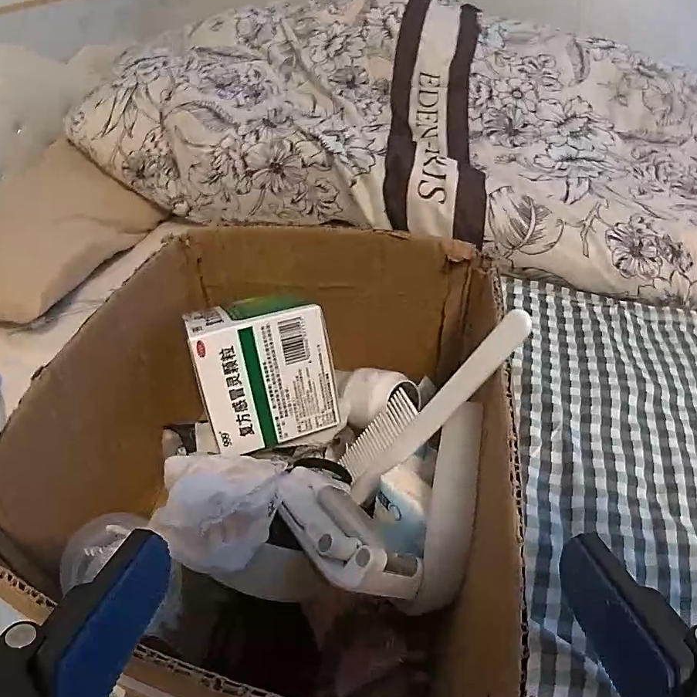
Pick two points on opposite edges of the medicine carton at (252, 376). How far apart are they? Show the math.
True size ≈ 7.9 cm
Endpoints: (199, 387), (332, 360)
Size in the image = √((332 - 199)² + (387 - 360)²) = 136 px
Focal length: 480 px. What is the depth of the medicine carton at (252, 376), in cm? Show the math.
Distance = focal length · true size / size in the image = 480 · 7.9 / 136 = 27.9 cm
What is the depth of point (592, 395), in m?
0.394
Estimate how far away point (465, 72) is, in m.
0.629
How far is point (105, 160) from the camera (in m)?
0.633
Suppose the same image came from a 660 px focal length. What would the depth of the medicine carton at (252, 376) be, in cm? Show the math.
Distance = focal length · true size / size in the image = 660 · 7.9 / 136 = 38.3 cm
